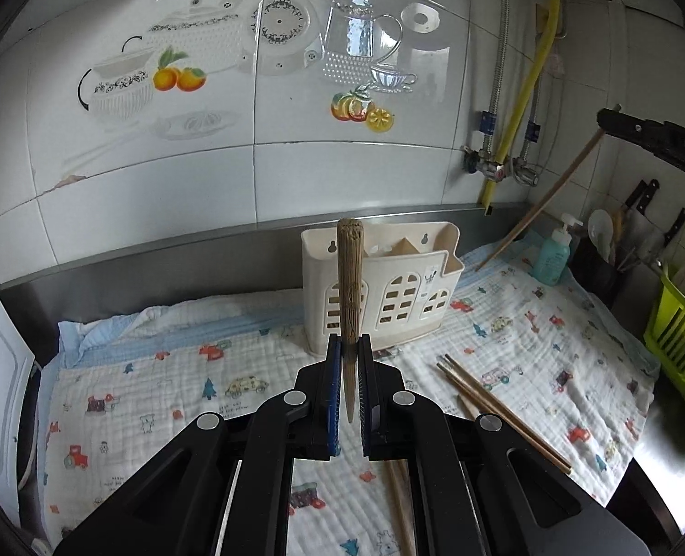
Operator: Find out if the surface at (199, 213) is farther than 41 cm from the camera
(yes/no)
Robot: No
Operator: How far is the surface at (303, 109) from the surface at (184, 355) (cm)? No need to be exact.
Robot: Approx. 35 cm
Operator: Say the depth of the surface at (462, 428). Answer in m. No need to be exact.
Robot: Approx. 0.06 m
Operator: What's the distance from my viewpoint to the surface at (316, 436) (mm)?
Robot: Approx. 66 mm
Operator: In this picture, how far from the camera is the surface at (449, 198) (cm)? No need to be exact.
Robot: Approx. 50 cm
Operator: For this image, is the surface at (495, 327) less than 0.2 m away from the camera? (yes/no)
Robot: No
